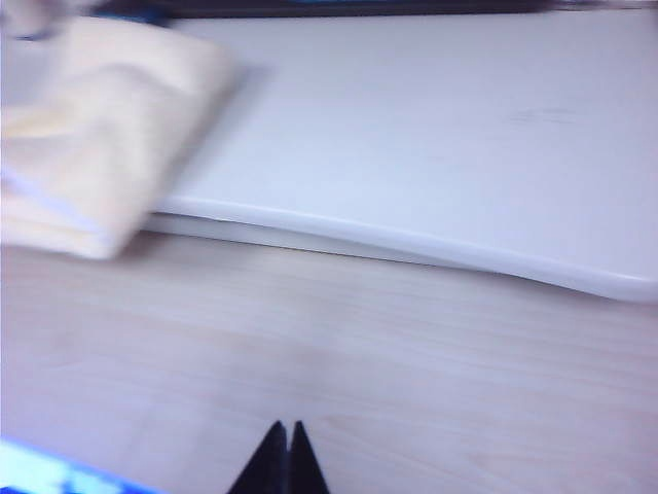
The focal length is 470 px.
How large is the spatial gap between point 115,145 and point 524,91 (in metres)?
0.274

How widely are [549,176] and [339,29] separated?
10.38 inches

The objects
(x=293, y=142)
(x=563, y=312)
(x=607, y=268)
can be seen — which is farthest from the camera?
(x=293, y=142)

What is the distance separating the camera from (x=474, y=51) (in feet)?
1.199

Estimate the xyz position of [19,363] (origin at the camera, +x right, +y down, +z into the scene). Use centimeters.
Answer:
(-21.2, 7.9, 31.5)

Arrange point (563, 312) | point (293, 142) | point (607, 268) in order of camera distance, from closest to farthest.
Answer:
1. point (607, 268)
2. point (563, 312)
3. point (293, 142)

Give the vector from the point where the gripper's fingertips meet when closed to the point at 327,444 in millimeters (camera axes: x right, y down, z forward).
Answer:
(5, 66, 147)

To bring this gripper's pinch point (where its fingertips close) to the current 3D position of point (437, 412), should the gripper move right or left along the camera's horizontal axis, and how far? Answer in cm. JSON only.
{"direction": "right", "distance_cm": 6.2}

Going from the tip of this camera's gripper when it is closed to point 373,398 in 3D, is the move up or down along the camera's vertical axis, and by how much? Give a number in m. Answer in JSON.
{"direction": "down", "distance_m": 0.046}

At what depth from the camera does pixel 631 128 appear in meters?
0.277

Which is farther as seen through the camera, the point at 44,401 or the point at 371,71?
the point at 371,71

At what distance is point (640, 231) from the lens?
0.746 ft

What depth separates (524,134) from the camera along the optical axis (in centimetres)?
29.0

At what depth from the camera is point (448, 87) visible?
33.9cm

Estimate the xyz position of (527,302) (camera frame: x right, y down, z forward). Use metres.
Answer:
(0.114, 0.033, 0.277)

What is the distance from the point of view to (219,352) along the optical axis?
0.958 ft

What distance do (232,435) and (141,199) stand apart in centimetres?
15.8

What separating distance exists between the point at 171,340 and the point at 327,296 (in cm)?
10.5

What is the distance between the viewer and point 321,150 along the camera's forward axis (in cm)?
31.7

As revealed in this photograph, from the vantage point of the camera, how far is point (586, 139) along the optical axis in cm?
27.7

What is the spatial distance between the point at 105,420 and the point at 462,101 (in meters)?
0.305

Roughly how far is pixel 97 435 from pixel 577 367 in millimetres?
268

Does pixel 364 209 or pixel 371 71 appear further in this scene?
pixel 371 71

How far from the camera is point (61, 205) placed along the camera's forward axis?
30.8cm

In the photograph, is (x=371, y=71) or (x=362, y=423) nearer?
(x=362, y=423)

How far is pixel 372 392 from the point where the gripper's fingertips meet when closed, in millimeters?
169

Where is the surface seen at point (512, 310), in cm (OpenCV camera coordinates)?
(10.4, 3.8, 27.5)
